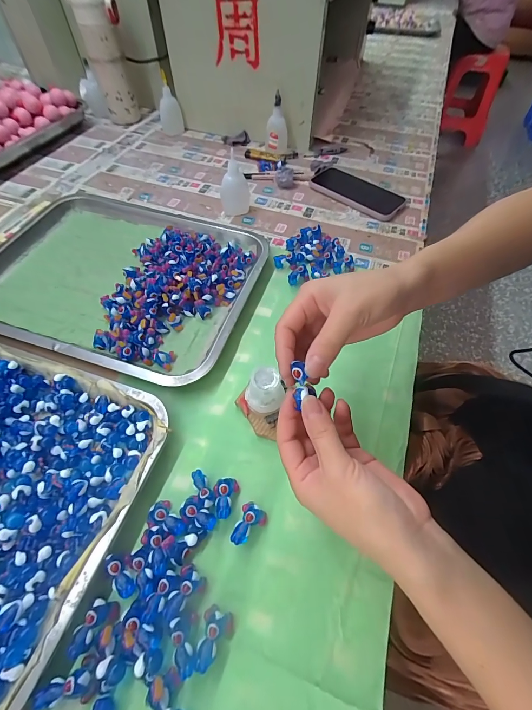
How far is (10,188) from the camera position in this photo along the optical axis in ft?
1.870

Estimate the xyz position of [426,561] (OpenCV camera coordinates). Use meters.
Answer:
(0.089, 0.114, 0.180)

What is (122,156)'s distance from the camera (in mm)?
631

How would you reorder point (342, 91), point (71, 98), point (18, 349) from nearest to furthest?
point (18, 349), point (71, 98), point (342, 91)

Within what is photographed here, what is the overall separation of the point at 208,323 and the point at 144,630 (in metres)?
0.279

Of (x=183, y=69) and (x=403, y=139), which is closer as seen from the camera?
(x=183, y=69)

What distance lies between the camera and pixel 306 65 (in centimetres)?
64.6

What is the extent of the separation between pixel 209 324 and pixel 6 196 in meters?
0.481

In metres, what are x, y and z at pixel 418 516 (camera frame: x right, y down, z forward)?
(0.094, 0.099, 0.198)

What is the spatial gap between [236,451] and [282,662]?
148mm

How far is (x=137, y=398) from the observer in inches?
12.40

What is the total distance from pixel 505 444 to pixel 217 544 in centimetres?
29.0

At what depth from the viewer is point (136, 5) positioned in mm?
721

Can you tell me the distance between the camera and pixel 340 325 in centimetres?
22.2

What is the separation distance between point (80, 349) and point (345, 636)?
347mm

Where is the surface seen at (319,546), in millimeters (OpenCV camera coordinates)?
(44, 155, 264)

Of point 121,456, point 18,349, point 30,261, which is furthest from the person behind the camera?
point 30,261

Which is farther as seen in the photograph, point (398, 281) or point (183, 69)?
point (183, 69)

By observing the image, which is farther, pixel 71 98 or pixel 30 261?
pixel 71 98

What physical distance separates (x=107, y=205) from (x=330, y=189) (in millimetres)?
371

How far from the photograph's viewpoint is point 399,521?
0.614 ft

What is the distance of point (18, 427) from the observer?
29.7 centimetres

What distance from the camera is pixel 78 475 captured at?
27.9 centimetres
